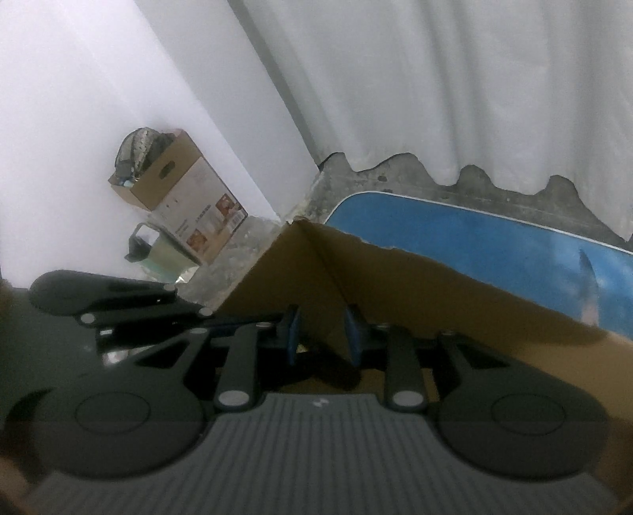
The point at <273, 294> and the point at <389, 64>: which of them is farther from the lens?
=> the point at <389, 64>
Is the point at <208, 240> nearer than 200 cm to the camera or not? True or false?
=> true
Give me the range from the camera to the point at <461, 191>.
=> 91.3 cm
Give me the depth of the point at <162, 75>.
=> 70.2 cm
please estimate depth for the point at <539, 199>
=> 74.4 cm
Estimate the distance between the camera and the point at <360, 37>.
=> 66.6 cm
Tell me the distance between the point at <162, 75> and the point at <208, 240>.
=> 66.5 cm
